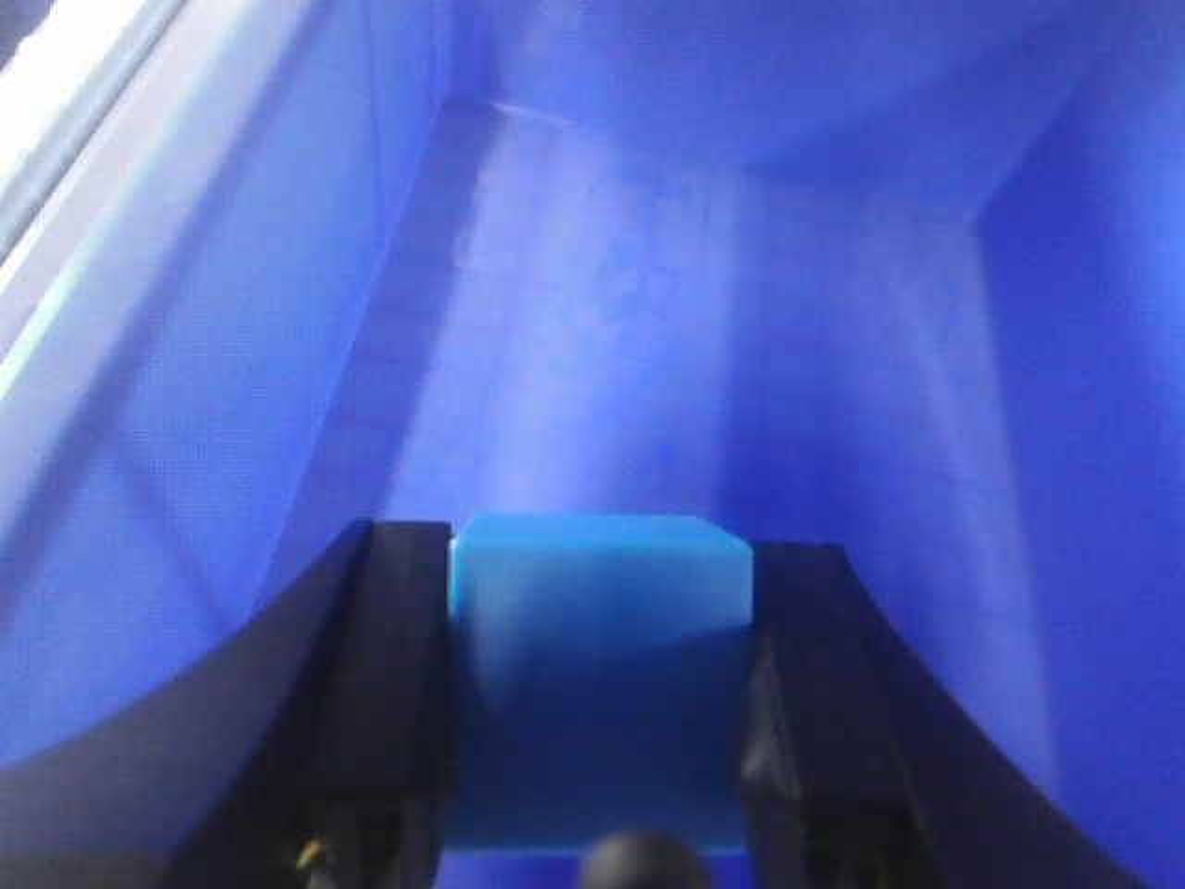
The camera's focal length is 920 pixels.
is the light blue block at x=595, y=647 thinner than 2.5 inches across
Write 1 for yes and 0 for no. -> 1
